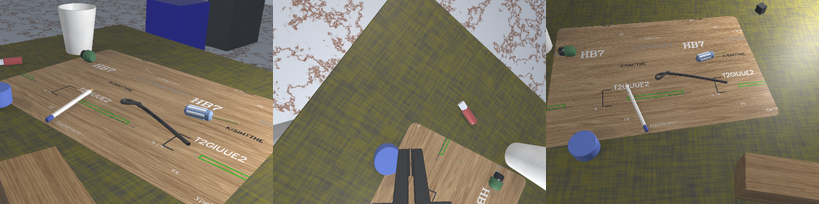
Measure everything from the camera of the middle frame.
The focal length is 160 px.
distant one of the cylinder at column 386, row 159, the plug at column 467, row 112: the plug
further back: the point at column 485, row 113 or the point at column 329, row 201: the point at column 485, row 113
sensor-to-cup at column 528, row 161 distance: 29.3 centimeters
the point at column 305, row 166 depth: 25.7 centimeters
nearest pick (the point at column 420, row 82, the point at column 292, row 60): the point at column 420, row 82
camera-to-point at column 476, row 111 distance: 33.2 centimeters
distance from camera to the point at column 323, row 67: 83.5 centimeters
